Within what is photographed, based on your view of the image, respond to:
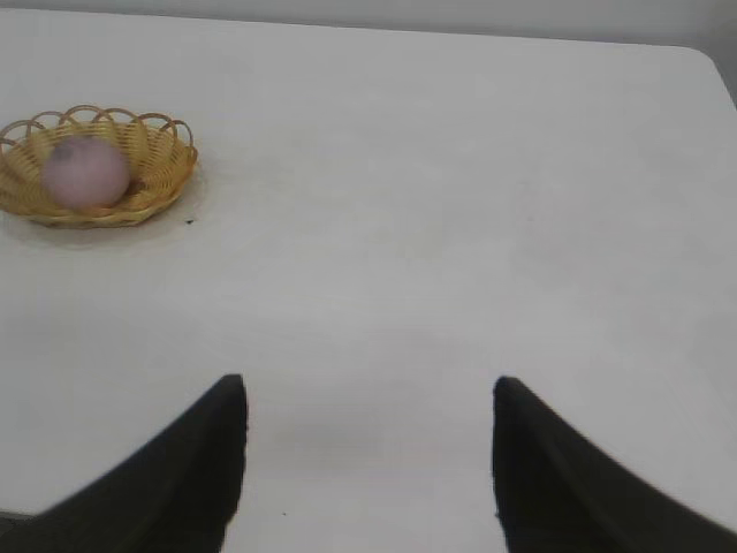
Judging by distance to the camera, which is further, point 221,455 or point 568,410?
point 568,410

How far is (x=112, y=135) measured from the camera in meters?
0.501

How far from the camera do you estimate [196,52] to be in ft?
2.027

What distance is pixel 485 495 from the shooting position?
0.326 m

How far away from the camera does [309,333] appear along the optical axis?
1.289 ft

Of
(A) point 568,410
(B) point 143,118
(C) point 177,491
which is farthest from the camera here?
(B) point 143,118

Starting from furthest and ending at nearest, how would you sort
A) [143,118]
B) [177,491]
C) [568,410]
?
1. [143,118]
2. [568,410]
3. [177,491]

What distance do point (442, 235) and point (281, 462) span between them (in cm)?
20.8

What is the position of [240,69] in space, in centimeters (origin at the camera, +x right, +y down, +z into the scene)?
(-13.3, -19.7, 60.0)

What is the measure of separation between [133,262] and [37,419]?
126 mm

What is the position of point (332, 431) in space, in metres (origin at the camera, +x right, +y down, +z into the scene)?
(-0.023, 0.099, 0.348)

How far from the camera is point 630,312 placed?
0.410 m

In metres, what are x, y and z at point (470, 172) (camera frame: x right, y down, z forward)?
(0.084, -0.078, 0.504)

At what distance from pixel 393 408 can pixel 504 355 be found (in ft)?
0.272

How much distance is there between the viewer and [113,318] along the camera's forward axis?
400 mm

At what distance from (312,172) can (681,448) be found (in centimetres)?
33.3

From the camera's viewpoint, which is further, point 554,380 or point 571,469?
point 554,380

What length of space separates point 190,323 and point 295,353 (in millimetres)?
76

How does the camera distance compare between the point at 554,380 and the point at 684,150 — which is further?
the point at 684,150

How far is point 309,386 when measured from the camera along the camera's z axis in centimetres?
36.7

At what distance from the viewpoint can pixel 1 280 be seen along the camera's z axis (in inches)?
16.52

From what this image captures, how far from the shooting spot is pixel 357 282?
0.422 metres

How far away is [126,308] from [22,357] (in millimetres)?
67
